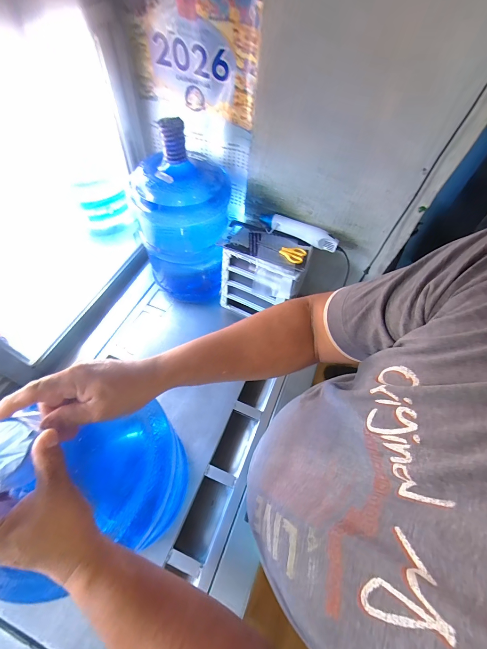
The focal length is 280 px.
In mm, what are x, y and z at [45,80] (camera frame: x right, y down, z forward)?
(-441, -546, 623)

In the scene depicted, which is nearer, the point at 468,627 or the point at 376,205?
the point at 468,627

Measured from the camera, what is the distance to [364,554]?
0.197 m

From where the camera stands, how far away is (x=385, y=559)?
18.5cm

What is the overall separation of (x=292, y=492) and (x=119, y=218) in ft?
2.769

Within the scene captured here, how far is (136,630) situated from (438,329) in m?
0.345

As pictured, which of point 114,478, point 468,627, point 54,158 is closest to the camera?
point 468,627

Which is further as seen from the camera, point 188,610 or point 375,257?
point 375,257

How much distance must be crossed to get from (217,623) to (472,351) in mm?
318

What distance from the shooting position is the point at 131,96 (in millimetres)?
667

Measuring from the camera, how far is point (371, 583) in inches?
7.36

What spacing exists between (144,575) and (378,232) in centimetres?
81.5

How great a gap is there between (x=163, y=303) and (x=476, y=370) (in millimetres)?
849

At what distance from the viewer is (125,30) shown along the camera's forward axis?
584mm

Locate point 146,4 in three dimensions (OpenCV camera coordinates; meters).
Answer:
(-0.187, -0.616, 0.536)

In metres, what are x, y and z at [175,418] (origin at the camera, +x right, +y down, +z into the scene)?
(-0.177, 0.246, 0.725)

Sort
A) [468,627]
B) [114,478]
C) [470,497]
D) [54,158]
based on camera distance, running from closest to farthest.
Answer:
[468,627], [470,497], [114,478], [54,158]

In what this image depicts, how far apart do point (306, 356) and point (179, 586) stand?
276 millimetres

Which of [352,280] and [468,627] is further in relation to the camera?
[352,280]

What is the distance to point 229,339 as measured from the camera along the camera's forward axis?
335mm

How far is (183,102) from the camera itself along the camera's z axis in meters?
0.665

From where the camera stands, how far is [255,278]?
2.513 ft

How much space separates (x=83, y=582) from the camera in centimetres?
23.6
